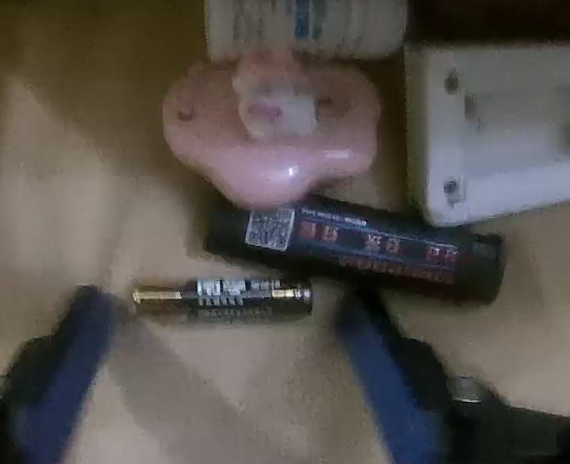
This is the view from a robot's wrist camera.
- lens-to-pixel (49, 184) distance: 10.4 cm.
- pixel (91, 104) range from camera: 10.4 cm.
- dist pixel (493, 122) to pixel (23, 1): 12.3 cm.
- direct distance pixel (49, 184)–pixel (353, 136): 7.2 cm.
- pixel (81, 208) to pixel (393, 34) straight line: 8.3 cm.
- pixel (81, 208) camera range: 10.5 cm.
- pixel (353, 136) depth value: 10.2 cm.
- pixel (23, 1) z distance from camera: 10.0 cm.
